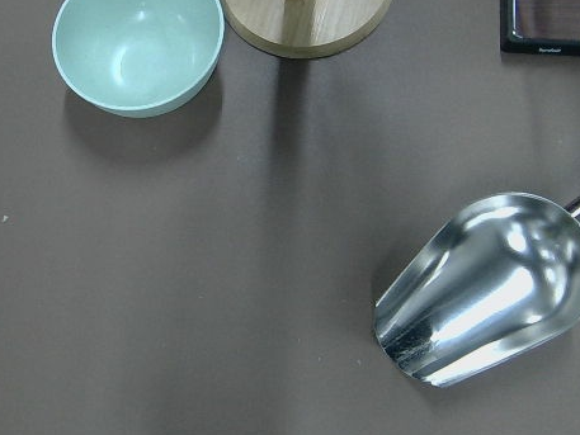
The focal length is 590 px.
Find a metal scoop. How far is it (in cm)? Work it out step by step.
Location: (507, 275)
Opposite edges: (470, 204), (536, 345)
Apparent size = √((536 - 470)² + (345 - 204)²) = 156 px
Physical size ≈ 10.0 cm
Depth = focal length × physical size / apparent size = 590 × 10.0 / 156 = 37.8 cm
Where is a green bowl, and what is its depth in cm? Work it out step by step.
Location: (137, 34)
Opposite edges: (60, 9), (216, 61)
Apparent size = √((216 - 60)² + (61 - 9)²) = 164 px
Physical size ≈ 13.1 cm
Depth = focal length × physical size / apparent size = 590 × 13.1 / 164 = 47.1 cm
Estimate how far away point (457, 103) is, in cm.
46.4
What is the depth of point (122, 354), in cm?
43.7
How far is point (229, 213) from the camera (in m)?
0.460
